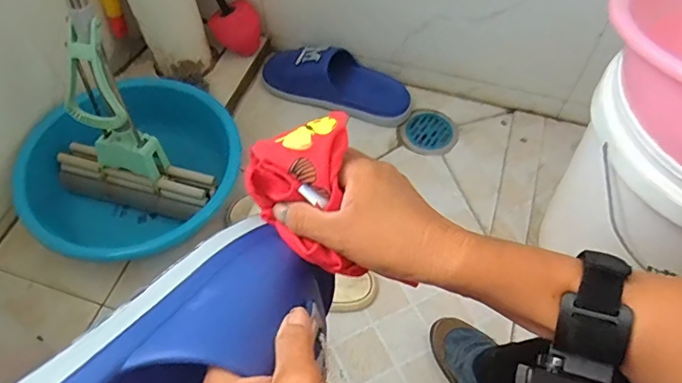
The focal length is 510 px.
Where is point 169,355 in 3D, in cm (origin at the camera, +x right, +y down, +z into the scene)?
(-8.5, 8.1, 25.3)

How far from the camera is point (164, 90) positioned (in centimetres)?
92.2

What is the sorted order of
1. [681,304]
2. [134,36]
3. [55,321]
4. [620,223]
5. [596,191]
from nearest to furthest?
[681,304] < [620,223] < [596,191] < [55,321] < [134,36]

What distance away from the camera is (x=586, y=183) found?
2.283ft

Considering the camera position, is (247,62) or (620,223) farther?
(247,62)

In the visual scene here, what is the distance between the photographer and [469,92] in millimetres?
1046

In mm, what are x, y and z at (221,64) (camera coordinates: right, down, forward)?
(-234, -250, 1007)

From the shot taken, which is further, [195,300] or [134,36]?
[134,36]

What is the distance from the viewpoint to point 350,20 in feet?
3.27

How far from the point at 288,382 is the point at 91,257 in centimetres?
60.6

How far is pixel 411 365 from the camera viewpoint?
73.2 cm

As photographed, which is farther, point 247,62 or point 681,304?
point 247,62

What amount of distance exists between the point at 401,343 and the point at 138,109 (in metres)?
0.64

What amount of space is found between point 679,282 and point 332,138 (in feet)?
0.69

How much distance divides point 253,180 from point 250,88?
741 millimetres

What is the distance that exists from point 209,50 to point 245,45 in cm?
7.5

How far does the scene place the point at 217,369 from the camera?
0.25 m

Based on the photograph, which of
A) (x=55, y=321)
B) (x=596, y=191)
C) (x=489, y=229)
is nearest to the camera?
(x=596, y=191)

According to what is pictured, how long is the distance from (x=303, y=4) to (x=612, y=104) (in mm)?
636

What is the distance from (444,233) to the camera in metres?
0.30

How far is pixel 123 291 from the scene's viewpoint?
32.55 inches

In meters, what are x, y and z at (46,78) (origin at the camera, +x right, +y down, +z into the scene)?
(-0.505, -0.193, 0.877)

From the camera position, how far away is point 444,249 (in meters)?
0.30
